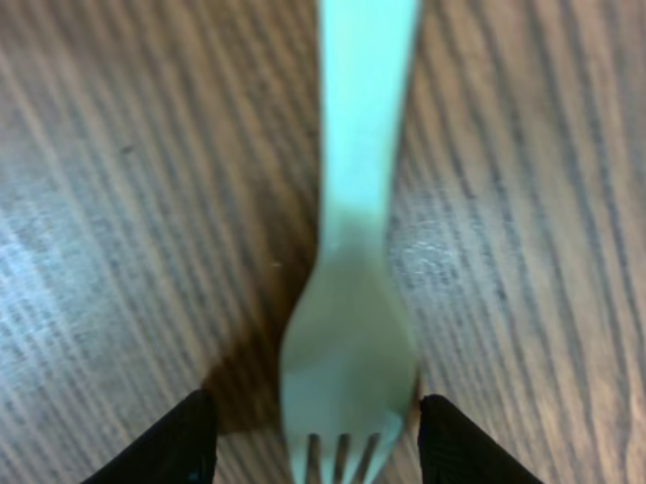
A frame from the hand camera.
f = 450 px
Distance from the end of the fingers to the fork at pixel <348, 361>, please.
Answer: 1.2 cm
